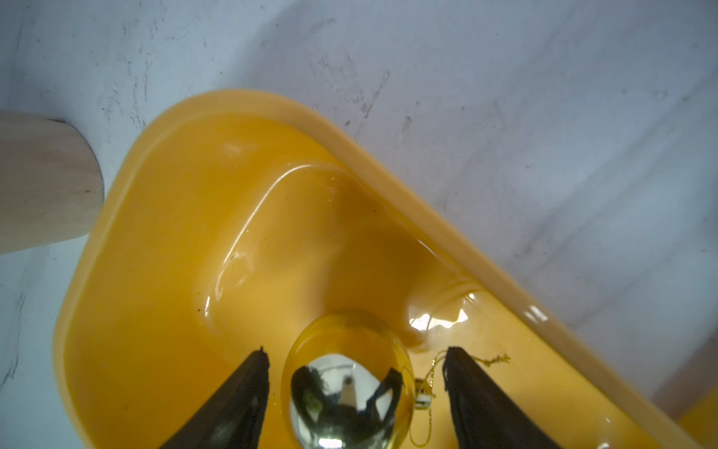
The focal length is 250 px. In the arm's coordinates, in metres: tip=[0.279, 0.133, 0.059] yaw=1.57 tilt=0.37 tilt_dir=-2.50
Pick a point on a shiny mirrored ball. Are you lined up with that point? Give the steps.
Shiny mirrored ball: pixel (349, 393)
Spot straight below the gripper: (374, 307)
Gap right in the image ≈ -0.003 m
Gap up in the image ≈ -0.015 m
Image right, in the arm's axes = (cos(yaw), sin(yaw)) = (cos(1.57), sin(1.57)) = (0.001, 1.000)
Image up, in the arm's axes = (-sin(yaw), cos(yaw)) = (-1.000, 0.001)
Move = gap right × image right + gap up × image up = -0.003 × (0.001, 1.000) + (-0.015) × (-1.000, 0.001) = (0.015, -0.003) m
New position = tip + move = (0.279, 0.133) + (0.015, -0.003) = (0.294, 0.130) m
Length of the move = √(0.015² + (-0.003)²) = 0.015 m
Lined up (within 0.02 m)? 0.015 < 0.02, so yes
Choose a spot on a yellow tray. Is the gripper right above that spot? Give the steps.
Yellow tray: pixel (155, 233)
Spot straight below the gripper: (374, 307)
Gap right in the image ≈ -0.082 m
Gap up in the image ≈ 0.043 m
Image right, in the arm's axes = (cos(yaw), sin(yaw)) = (cos(1.57), sin(1.57)) = (0.001, 1.000)
Image up, in the arm's axes = (-sin(yaw), cos(yaw)) = (-1.000, 0.001)
Move = gap right × image right + gap up × image up = -0.082 × (0.001, 1.000) + 0.043 × (-1.000, 0.001) = (-0.043, -0.082) m
New position = tip + move = (0.279, 0.133) + (-0.043, -0.082) = (0.236, 0.051) m
Length of the move = √((-0.043)² + (-0.082)²) = 0.093 m
Lined up (within 0.02 m)? 0.093 ≥ 0.02, so no
